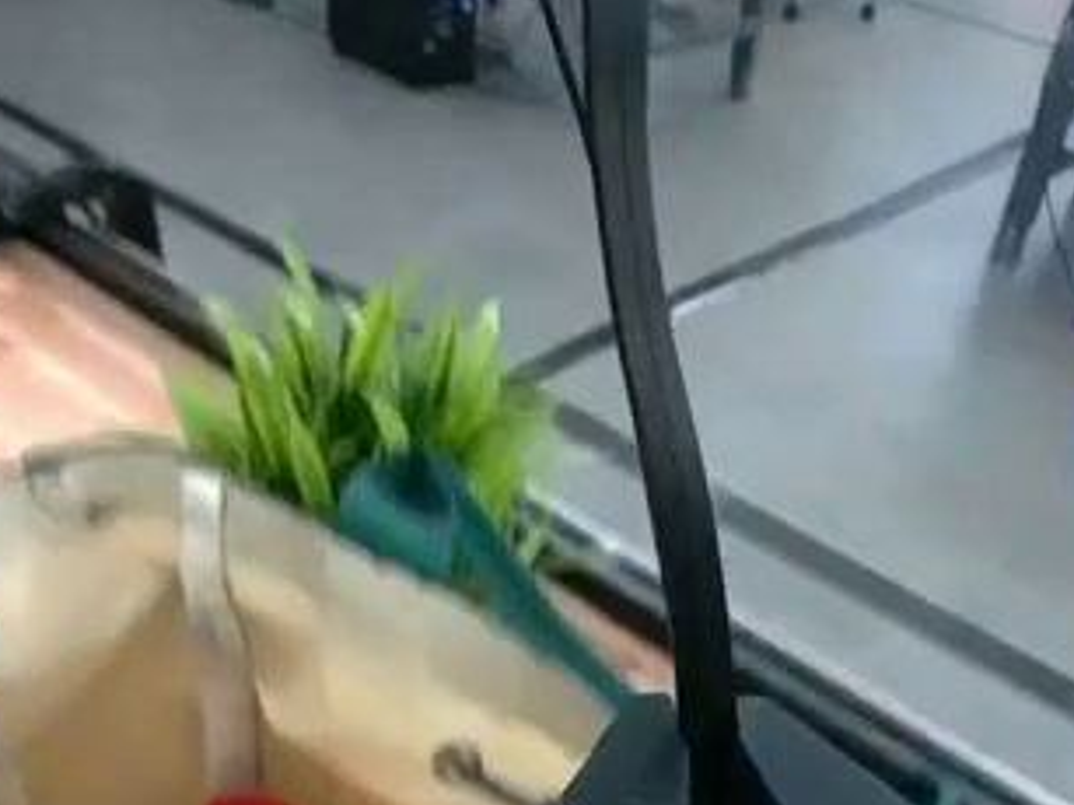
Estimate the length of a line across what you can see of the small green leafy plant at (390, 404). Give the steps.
Physical size ≈ 8.1 cm
Edge pixels: (232, 363), (540, 444)
Apparent size = √((540 - 232)² + (444 - 363)²) = 318 px
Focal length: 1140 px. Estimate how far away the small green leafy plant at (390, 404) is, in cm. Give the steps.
Depth = focal length × physical size / apparent size = 1140 × 8.1 / 318 = 29.0 cm
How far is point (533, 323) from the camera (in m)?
2.30
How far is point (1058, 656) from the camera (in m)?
1.73
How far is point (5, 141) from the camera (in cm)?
270.5
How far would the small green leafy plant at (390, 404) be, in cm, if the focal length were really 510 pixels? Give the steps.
Depth = focal length × physical size / apparent size = 510 × 8.1 / 318 = 13.0 cm
